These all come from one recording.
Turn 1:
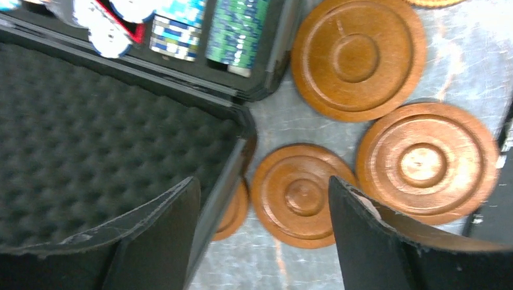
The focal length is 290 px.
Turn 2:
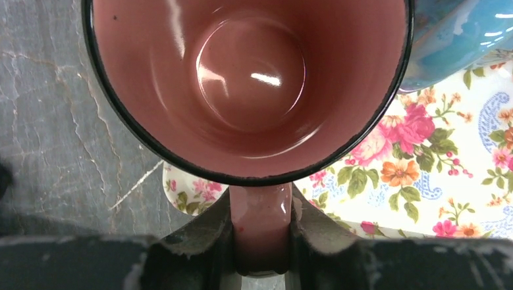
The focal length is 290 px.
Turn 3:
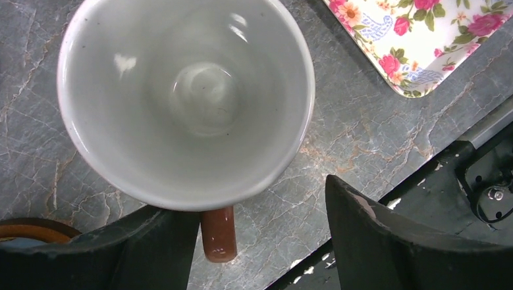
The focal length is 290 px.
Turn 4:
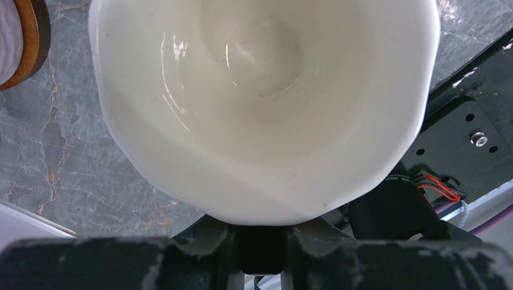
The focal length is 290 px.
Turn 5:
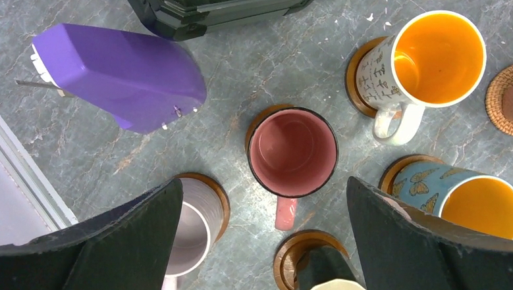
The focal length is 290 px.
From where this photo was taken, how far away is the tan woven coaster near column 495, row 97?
0.372 m

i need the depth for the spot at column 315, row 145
0.367 m

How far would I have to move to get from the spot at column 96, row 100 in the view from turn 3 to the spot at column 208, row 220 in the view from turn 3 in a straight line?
0.064 m

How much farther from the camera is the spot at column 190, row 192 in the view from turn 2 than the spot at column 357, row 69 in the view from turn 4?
0.119 m

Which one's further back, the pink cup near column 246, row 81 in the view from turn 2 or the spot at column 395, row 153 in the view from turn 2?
the spot at column 395, row 153 in the view from turn 2

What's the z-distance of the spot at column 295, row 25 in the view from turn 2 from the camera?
0.125 m

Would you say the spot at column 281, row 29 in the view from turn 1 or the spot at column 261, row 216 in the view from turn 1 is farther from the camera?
the spot at column 261, row 216 in the view from turn 1

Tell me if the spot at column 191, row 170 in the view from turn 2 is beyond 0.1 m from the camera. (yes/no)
no

